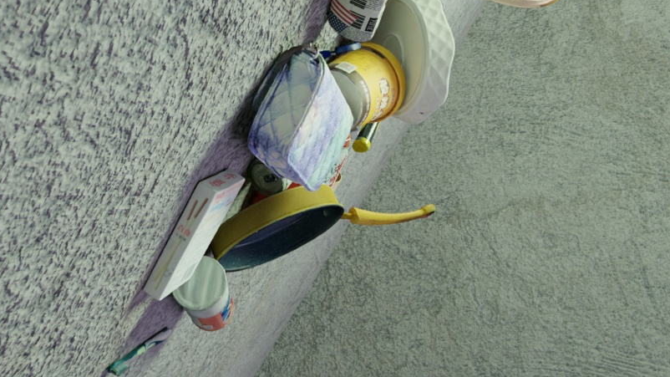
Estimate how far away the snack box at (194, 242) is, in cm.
90.9
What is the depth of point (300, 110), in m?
0.890
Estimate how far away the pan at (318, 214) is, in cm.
111.1
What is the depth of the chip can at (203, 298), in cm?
106.8
